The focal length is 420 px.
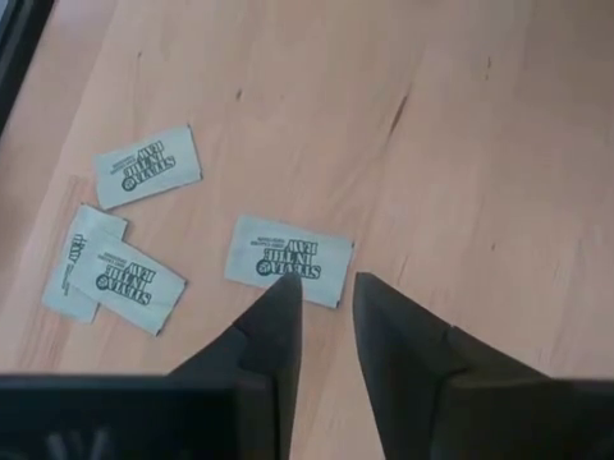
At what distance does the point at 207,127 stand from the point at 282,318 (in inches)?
7.07

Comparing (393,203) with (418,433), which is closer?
(418,433)

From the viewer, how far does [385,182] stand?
217 millimetres

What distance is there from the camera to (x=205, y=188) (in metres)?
0.227

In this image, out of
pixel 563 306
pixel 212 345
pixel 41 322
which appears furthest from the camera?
pixel 41 322

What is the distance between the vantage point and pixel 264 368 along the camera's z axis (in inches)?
2.38

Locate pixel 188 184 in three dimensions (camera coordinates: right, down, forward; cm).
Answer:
(-6.6, -2.5, 22.9)

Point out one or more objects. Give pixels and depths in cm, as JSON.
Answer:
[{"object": "loose sachet", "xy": [288, 260], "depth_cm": 21.6}]

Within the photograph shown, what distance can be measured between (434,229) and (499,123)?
6.4 cm

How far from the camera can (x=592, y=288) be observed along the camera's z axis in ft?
0.656

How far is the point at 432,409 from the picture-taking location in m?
0.065

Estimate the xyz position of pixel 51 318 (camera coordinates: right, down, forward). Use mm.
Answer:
(-145, 50, 227)

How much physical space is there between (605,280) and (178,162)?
0.727ft

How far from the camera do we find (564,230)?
205 mm

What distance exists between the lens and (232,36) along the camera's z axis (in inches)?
9.42

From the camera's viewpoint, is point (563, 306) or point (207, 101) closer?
point (563, 306)

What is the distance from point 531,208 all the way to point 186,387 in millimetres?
212

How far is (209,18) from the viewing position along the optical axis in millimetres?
243
